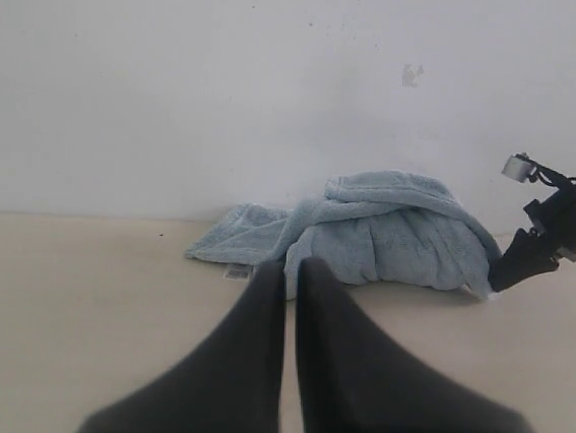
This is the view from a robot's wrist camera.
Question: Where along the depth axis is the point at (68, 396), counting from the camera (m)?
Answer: 0.386 m.

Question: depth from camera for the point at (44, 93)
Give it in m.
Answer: 0.591 m.

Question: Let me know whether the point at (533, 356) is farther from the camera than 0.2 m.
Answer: Yes.

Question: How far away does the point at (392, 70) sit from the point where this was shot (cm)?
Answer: 61.6 cm.

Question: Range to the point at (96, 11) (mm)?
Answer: 555 mm.

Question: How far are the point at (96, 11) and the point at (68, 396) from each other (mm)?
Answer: 404 mm.

